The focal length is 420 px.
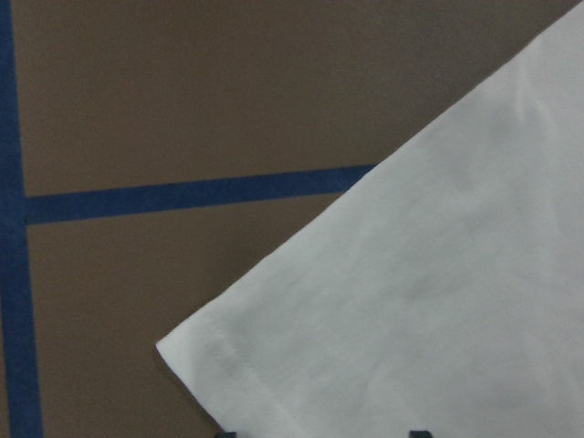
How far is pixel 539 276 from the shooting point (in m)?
0.177

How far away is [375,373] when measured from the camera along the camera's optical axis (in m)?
0.161

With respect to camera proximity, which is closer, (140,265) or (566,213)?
(140,265)

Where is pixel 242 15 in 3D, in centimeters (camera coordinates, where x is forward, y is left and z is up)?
(17.0, 2.0, 8.3)

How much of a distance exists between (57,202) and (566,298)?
0.205m

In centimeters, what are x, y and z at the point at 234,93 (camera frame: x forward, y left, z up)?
(16.6, 2.3, 5.0)

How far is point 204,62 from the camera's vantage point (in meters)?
0.165

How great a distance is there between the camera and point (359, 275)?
16.4 cm

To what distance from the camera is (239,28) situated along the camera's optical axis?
6.65 inches

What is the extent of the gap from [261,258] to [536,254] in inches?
4.54

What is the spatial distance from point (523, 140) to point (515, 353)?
0.090 m

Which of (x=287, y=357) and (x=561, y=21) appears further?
(x=561, y=21)

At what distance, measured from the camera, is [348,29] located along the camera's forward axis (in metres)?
0.177

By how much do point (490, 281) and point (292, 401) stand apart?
92 millimetres

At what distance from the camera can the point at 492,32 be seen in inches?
7.45

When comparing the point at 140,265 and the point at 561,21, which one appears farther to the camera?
the point at 561,21

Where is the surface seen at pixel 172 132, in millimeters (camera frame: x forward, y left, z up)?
(160, 45, 33)

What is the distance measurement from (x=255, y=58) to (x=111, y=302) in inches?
4.22

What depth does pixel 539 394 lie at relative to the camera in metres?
0.172

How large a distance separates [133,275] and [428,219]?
115mm

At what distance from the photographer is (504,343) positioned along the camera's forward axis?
0.171m
